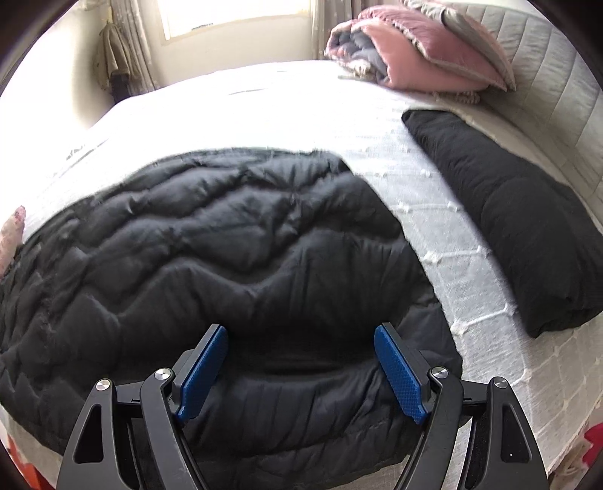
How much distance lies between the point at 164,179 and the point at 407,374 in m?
0.246

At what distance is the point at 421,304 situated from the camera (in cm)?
12.8

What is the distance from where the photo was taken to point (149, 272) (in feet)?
0.433

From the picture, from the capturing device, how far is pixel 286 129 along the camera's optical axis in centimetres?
37.1

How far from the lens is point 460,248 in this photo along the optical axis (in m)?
0.215

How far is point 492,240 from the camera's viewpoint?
190mm

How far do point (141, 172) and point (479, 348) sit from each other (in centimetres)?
38.8

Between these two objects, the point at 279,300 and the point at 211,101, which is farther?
the point at 211,101

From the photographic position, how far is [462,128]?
25.6 cm

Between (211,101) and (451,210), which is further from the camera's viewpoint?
(211,101)

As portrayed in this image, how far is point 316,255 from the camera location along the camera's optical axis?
142 mm

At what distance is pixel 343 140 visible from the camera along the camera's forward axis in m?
0.343

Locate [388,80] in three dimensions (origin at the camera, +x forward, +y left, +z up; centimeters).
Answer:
(57.5, -29.0, 62.6)

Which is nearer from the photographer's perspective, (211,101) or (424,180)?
(424,180)

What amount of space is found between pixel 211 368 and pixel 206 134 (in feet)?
1.467

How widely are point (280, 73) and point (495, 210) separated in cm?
96.0

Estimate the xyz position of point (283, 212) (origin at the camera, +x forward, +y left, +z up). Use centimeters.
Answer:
(15.8, 1.4, 3.5)

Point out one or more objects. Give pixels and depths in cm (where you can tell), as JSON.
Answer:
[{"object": "long black pillow", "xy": [509, 211]}, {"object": "black quilted puffer jacket", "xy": [226, 245], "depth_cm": 14.5}]
